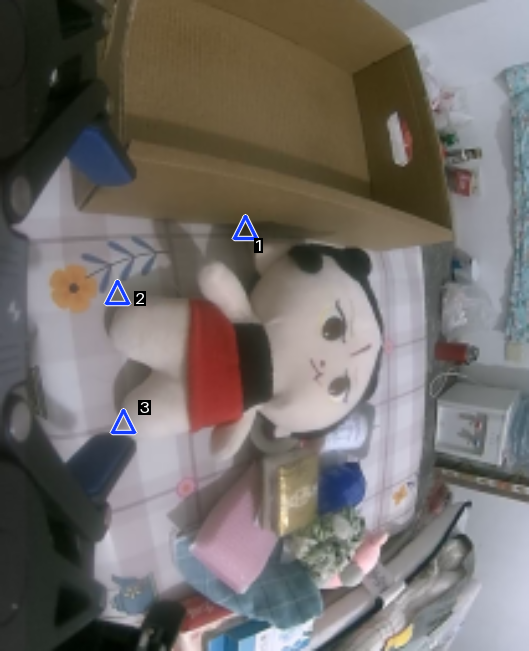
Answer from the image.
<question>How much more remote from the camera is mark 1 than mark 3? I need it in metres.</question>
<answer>0.074</answer>
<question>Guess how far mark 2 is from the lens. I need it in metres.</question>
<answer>0.283</answer>
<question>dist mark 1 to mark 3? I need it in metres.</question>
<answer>0.199</answer>
